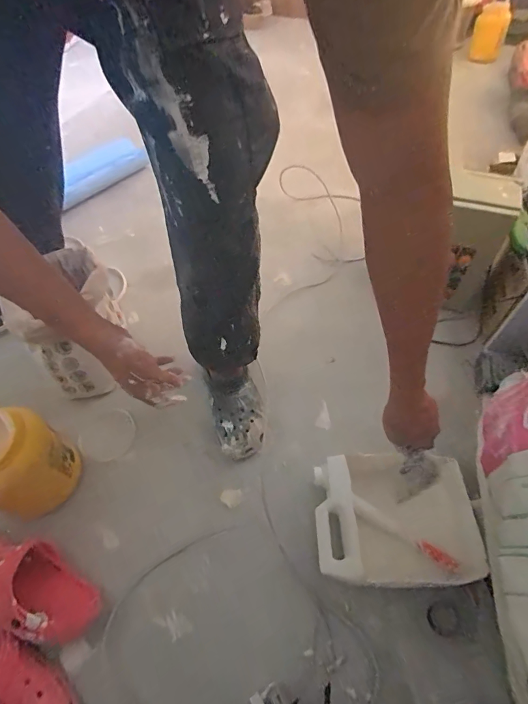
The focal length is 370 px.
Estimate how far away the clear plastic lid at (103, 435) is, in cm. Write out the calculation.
Opposite edges: (78, 435), (135, 435)
Physical size ≈ 12.5 cm
Apparent size = 135 - 78 = 57 px
Depth = focal length * physical size / apparent size = 370 * 12.5 / 57 = 81.1 cm
